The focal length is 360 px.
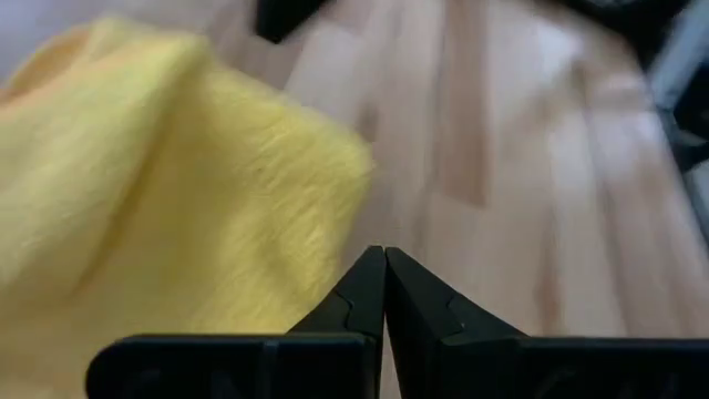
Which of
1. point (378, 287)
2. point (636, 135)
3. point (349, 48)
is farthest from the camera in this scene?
point (636, 135)

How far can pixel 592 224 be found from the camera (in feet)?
0.80

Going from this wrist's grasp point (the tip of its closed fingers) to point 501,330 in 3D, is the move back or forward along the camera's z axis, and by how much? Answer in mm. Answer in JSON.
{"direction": "back", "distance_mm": 50}

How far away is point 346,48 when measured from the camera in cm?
24.8

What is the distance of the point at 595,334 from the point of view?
19.6 cm

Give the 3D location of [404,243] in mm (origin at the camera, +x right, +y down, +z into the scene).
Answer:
(24, 21, 185)

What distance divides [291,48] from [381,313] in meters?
0.21

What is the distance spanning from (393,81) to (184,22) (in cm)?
13.5

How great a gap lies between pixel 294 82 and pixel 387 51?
8.5 cm

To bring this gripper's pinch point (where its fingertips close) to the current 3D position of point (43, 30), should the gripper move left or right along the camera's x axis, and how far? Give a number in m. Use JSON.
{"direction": "left", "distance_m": 0.165}

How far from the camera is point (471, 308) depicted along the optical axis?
0.221 ft

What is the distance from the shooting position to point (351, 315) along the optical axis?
0.06 meters

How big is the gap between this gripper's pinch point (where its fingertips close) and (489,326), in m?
0.05

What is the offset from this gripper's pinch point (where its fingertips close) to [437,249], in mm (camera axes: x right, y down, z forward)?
(32, 6, 80)

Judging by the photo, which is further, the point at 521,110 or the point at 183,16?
the point at 521,110

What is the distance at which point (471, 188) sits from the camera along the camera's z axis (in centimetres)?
22.0

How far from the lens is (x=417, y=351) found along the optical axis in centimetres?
7.1

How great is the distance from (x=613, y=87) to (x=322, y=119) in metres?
0.33

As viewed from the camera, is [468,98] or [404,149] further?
[468,98]

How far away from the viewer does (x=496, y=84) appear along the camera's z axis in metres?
0.29

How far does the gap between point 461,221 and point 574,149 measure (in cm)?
14.6

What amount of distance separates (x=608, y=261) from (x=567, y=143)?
3.90 inches

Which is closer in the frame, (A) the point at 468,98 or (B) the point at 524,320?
(B) the point at 524,320

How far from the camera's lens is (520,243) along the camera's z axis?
0.21 meters

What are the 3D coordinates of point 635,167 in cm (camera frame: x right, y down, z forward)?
(23.3, -2.9, 29.7)

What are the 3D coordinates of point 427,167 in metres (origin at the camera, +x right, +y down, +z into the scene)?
(0.042, -0.021, 0.217)

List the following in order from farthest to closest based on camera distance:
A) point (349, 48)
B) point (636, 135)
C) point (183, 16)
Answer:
point (636, 135) > point (349, 48) > point (183, 16)
